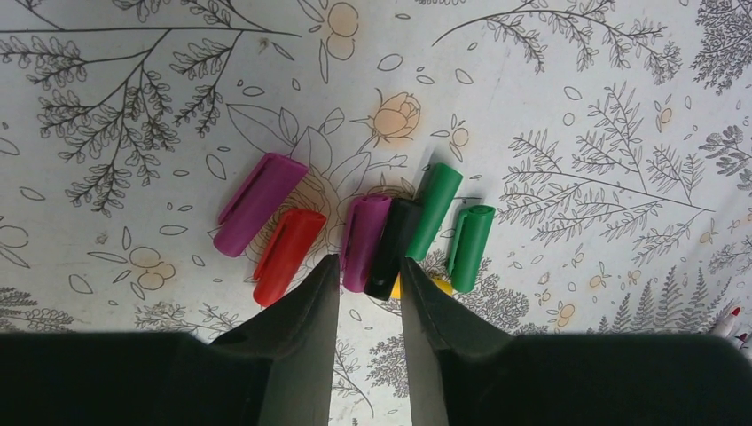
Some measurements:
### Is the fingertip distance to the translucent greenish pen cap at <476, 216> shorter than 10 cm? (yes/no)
yes

